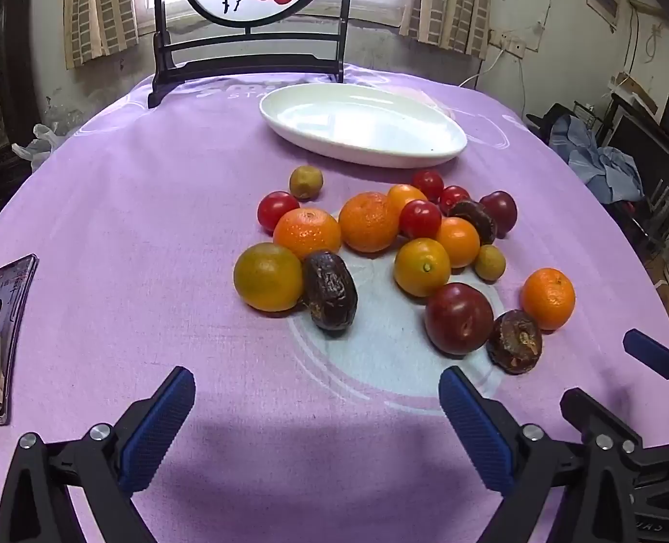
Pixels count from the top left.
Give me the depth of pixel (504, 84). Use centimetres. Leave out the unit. 97.6
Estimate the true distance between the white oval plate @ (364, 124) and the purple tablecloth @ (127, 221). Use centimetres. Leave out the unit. 30.3
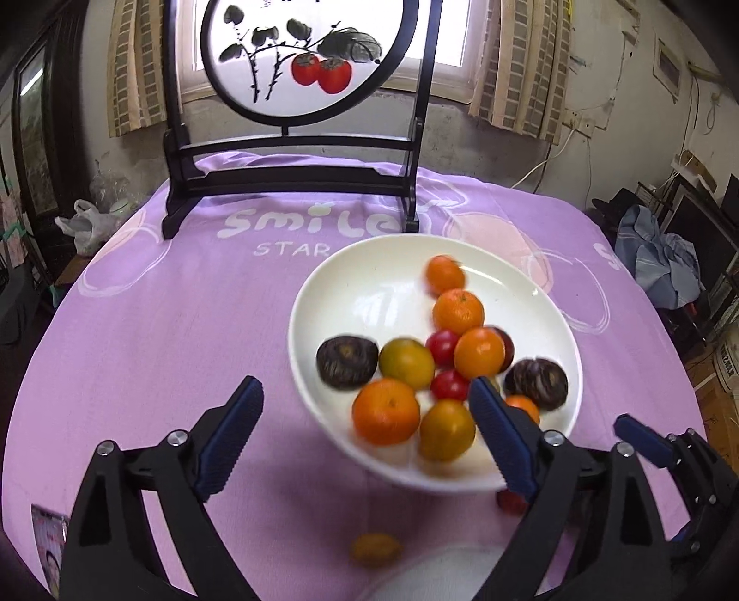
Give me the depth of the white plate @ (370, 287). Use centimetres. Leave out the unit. 27.3
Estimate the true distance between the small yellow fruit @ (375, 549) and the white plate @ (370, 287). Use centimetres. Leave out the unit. 22.0
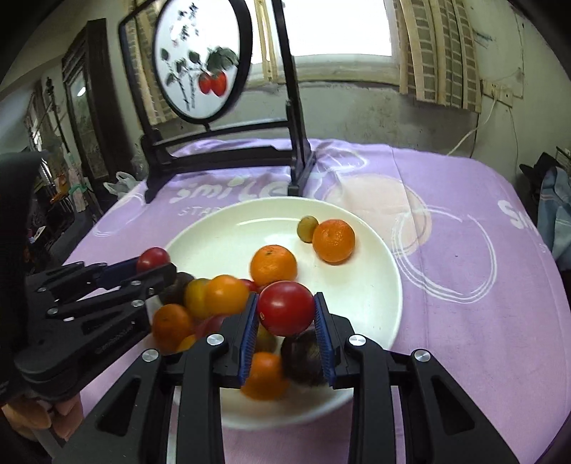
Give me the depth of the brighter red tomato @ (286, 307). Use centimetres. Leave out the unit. 10.4
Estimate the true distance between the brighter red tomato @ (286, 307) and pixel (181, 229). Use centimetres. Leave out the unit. 26.4
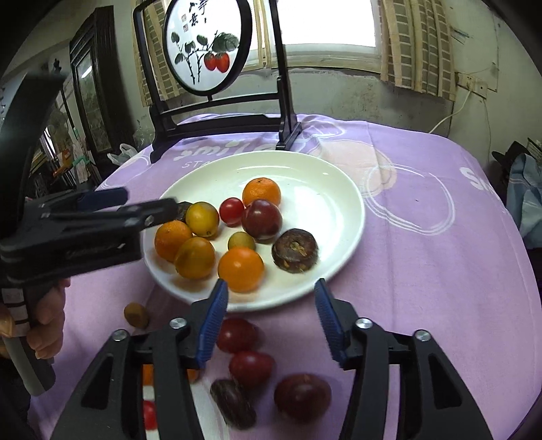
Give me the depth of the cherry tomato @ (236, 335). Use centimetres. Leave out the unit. 13.8
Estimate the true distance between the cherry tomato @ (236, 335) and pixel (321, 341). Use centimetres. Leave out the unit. 6.8
